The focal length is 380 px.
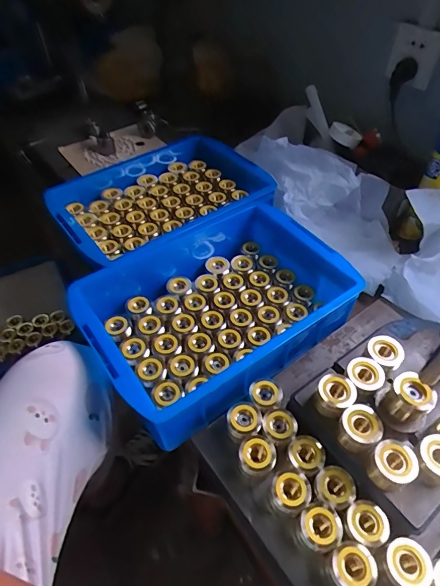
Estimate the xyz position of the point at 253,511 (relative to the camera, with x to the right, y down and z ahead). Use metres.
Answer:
(0.036, 0.237, 0.415)

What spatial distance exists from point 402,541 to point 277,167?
1.927ft

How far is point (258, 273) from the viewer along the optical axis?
625 mm

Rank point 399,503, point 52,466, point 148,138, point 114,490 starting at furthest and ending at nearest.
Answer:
point 148,138
point 114,490
point 52,466
point 399,503

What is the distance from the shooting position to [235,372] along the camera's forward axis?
426mm

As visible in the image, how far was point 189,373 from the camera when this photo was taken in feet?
1.648

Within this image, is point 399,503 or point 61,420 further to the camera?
point 61,420

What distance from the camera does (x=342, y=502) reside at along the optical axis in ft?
1.291

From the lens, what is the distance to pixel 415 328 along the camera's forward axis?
1.700 feet

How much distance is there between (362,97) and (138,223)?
2.353ft

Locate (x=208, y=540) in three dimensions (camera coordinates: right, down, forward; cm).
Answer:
(-2.2, 49.1, 75.8)

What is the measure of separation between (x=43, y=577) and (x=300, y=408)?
0.342 metres

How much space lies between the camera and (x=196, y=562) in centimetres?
74.0

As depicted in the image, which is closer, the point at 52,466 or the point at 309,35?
the point at 52,466

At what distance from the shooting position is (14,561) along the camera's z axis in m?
0.396

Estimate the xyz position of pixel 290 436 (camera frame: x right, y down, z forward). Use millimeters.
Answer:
(80, 162, 432)

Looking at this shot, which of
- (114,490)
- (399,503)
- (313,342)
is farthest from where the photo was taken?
(114,490)

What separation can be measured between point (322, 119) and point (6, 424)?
72.2 cm

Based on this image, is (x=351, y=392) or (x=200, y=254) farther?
(x=200, y=254)

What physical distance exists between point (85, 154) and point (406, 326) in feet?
2.136

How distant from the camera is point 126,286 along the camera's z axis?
1.879ft

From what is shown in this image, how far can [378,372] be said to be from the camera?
43.2cm

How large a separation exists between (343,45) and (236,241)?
1.894 ft
